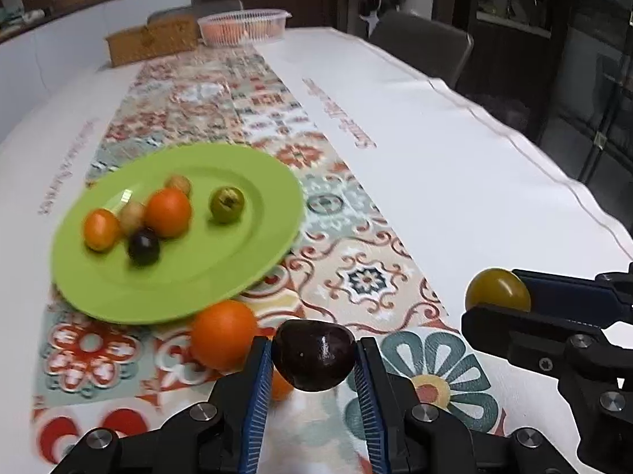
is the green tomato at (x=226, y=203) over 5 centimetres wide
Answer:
nope
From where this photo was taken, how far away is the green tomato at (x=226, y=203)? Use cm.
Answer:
I'd estimate 26.2 centimetres.
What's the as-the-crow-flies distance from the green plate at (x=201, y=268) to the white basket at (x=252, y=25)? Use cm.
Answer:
80.2 centimetres or so.
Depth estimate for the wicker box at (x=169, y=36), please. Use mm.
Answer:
The camera is 749 millimetres from the wicker box at (x=169, y=36).
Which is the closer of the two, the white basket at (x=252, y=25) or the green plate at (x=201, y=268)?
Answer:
The green plate, by the look of it.
